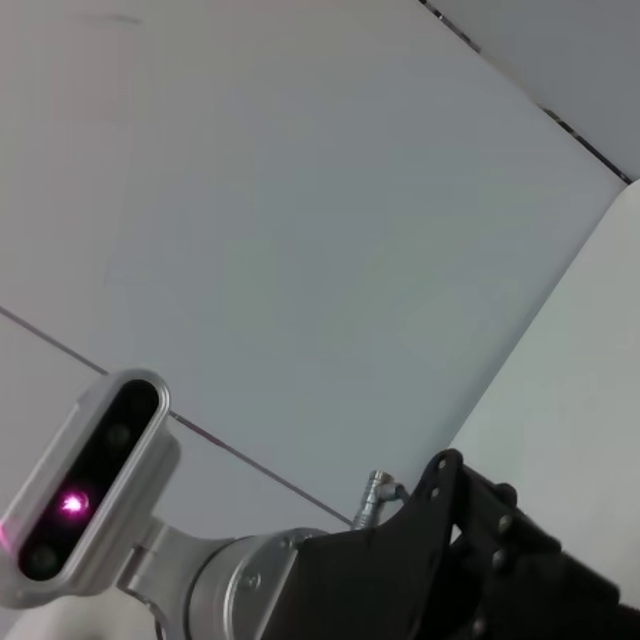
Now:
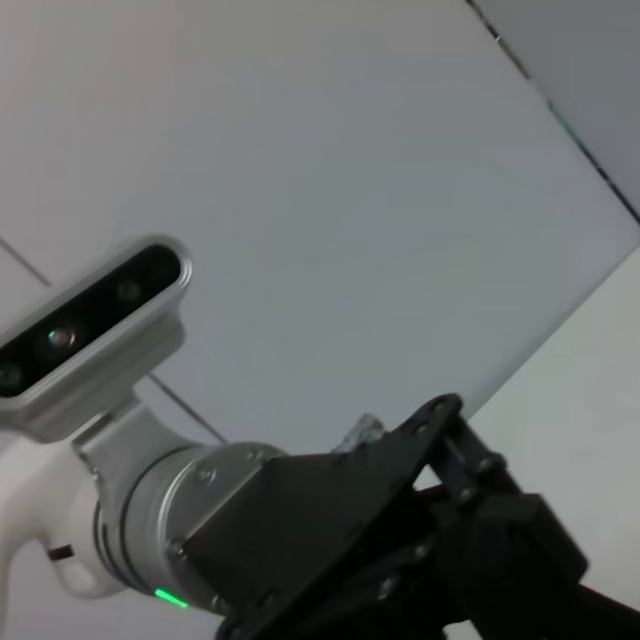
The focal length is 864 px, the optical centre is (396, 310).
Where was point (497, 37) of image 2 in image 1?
[440, 19]
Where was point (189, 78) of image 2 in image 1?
[149, 119]
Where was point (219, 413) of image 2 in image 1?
[243, 435]
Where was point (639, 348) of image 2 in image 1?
[634, 295]
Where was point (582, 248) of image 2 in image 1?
[564, 208]
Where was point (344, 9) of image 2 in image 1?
[285, 22]
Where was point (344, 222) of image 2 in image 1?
[326, 229]
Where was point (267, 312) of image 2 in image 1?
[269, 330]
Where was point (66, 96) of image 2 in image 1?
[34, 161]
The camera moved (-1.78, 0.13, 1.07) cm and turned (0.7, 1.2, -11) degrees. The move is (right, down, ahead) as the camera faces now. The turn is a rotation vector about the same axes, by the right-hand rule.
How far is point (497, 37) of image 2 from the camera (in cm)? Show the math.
Match in image 1: (440, 19)
Lens distortion: small
Without the rotation = (440, 19) rotated by (-0.7, -1.2, 11) degrees = (475, 43)
Shift in x = 475 − 497 = -22 px
Pixels from centre = 475 − 396 = 79 px
Depth = (focal length × move right − pixels from centre × move ahead) ÷ shift = (864 × (-1.78) − 79 × 1.07) ÷ (-22) = (-1537.92 − 84.53) ÷ (-22) = -1622.45 ÷ (-22) = 73.7 cm
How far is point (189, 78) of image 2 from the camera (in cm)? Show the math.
Match in image 1: (149, 119)
Lens distortion: small
Without the rotation = (149, 119) rotated by (-0.7, -1.2, 11) degrees = (170, 83)
Shift in x = 170 − 189 = -19 px
Pixels from centre = 170 − 396 = -226 px
Depth = (focal length × move right − pixels from centre × move ahead) ÷ shift = (864 × (-1.78) − (-226) × 1.07) ÷ (-19) = (-1537.92 − (-241.82)) ÷ (-19) = -1296.1 ÷ (-19) = 68.2 cm
